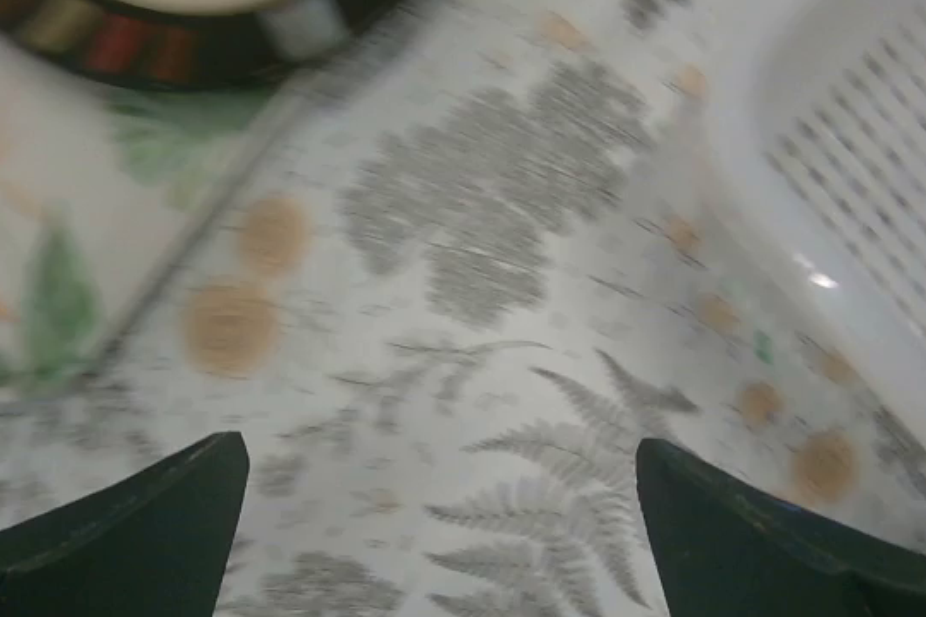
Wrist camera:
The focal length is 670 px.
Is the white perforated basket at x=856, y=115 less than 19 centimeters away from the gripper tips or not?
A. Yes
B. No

B

